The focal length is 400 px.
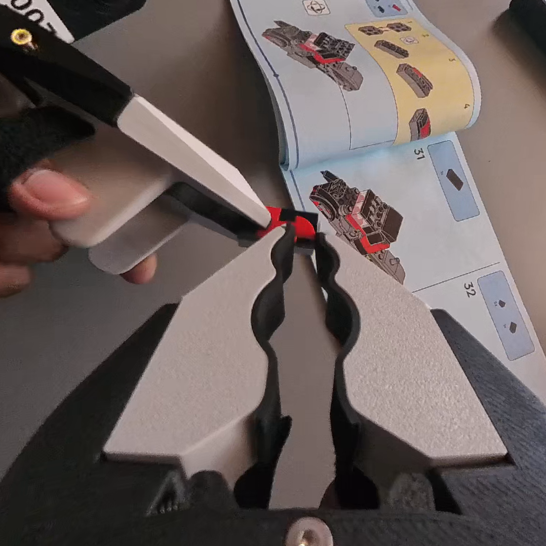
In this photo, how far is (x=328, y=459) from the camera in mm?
217

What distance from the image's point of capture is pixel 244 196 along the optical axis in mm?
153

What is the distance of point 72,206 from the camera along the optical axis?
0.481ft

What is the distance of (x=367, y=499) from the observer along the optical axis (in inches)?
8.36

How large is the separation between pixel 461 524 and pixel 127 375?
0.062 m

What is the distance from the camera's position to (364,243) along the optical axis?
0.793ft

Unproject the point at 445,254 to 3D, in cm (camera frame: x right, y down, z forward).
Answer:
(11.3, -1.2, 24.6)

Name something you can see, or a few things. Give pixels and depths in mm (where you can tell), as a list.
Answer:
- sub-assembly (279,217)
- open instruction booklet (375,124): 224 mm

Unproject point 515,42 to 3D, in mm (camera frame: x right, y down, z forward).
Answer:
(187, -177, 286)

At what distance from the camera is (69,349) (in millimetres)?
216

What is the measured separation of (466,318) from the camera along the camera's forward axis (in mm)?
239

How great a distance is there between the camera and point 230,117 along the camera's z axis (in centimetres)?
25.1
